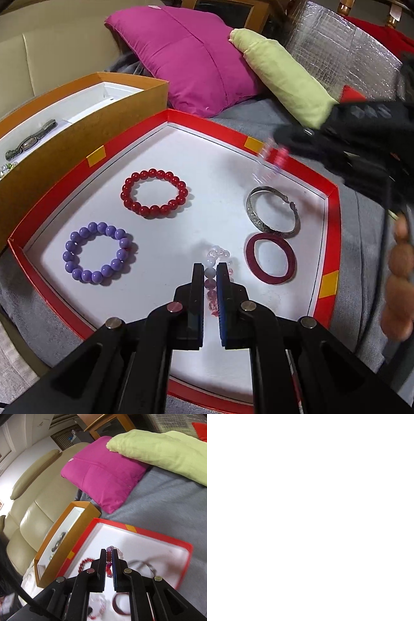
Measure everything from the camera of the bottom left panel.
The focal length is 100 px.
[request] What is the depth value of the point at (x=115, y=596) in cm?
[reply] 13.5
[request] What's the depth to the point at (x=94, y=556) in cm?
[reply] 23.5
[request] How far does the camera sit from the grey blanket at (x=186, y=516) in cm?
[reply] 16.1
[request] Distance of the point at (x=117, y=500) from the lens in cm?
[reply] 31.1
[request] What's the z-distance of the point at (x=152, y=456) from the camera in cm?
[reply] 21.9
